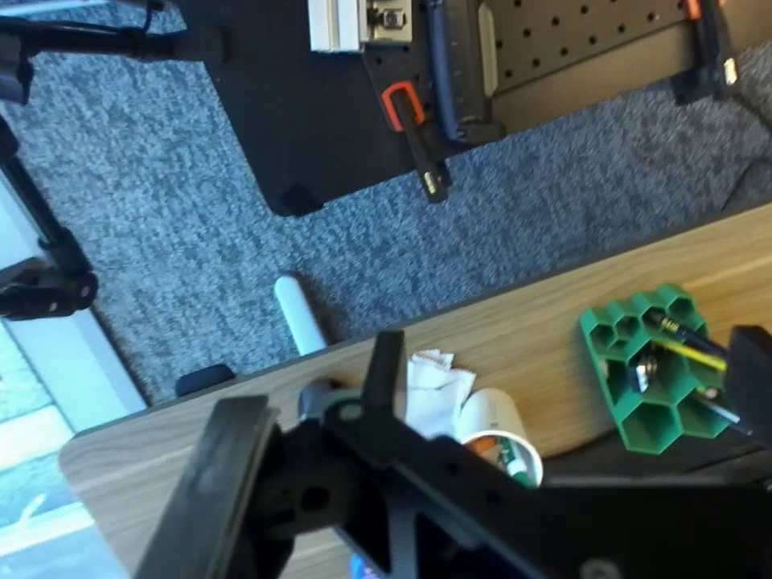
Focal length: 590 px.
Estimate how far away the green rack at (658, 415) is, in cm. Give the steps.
Physical size ≈ 13.8 cm
Edges: (633, 296), (679, 436)
Size in pixels = √((679 − 633)² + (436 − 296)²) = 147 px
Distance = focal length × physical size / size in pixels = 590 × 13.8 / 147 = 55.4 cm
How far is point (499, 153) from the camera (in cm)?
128.7
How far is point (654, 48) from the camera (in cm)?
50.7
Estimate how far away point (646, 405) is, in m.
0.606
